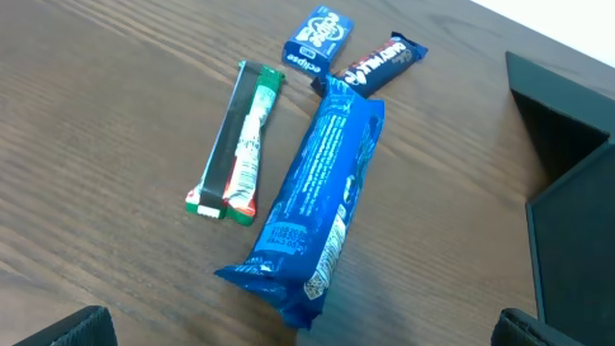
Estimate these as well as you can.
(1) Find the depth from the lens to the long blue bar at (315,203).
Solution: ~20.9 centimeters.
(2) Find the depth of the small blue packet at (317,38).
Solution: ~34.2 centimeters.
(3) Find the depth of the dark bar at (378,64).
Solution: ~35.3 centimeters.
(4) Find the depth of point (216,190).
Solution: ~23.2 centimeters.
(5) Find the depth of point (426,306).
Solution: ~24.5 centimeters.
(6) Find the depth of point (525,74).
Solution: ~46.8 centimeters.
